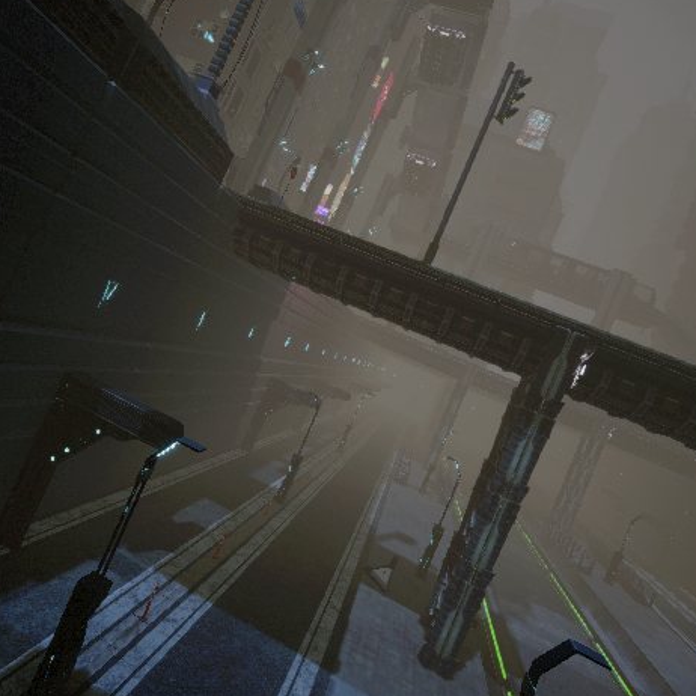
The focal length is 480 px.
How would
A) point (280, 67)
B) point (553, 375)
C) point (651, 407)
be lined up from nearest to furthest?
point (651, 407), point (553, 375), point (280, 67)

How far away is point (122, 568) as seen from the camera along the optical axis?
14348mm

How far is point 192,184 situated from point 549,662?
47.2ft

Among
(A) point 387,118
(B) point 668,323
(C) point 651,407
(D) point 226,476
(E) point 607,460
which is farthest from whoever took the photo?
(E) point 607,460

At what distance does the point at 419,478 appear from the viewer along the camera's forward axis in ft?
151

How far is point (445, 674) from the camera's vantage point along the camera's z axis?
16.3 metres

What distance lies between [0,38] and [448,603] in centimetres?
1877

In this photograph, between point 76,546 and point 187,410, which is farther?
point 187,410

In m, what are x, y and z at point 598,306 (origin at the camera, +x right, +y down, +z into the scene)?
(30.35, -5.18, 59.26)

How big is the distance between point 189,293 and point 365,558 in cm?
1442

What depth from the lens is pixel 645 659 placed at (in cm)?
2664

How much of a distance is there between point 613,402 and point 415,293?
7.34 m

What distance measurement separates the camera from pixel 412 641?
58.2 ft

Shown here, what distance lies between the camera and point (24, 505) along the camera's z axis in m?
13.0

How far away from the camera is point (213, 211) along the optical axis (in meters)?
16.7

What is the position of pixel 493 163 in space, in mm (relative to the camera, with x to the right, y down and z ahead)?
(23256, -29730, 76262)

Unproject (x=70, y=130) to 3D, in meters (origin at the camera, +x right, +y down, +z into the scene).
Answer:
(-5.92, -4.64, 9.79)

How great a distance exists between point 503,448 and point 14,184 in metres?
16.1

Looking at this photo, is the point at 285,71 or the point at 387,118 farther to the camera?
the point at 387,118

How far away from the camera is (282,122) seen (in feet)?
89.6

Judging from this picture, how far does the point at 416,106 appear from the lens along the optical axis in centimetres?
4891

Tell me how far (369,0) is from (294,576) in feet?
176

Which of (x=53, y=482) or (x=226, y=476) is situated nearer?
(x=53, y=482)
